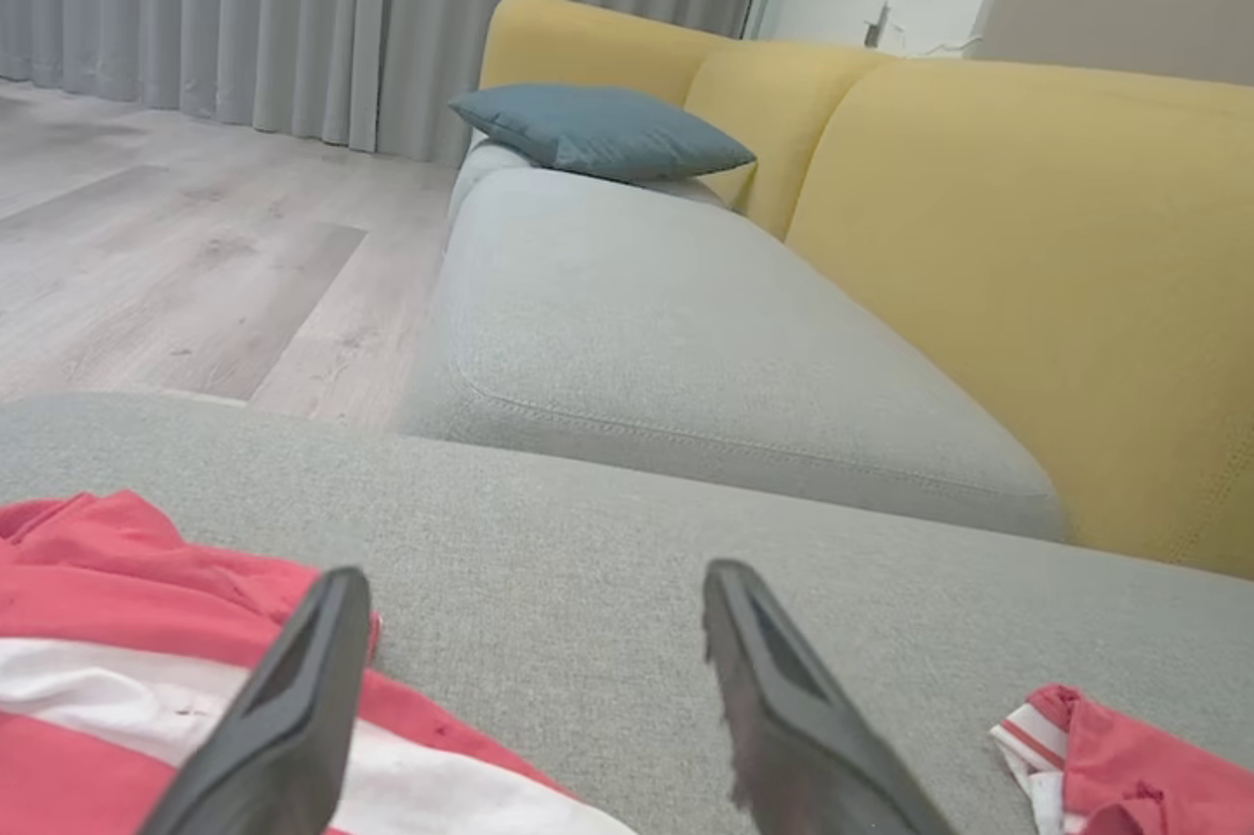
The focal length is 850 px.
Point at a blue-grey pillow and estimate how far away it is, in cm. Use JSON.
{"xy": [611, 134], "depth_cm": 163.3}
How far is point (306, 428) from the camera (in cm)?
47.2
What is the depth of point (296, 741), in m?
0.078
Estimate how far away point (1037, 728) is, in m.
0.293
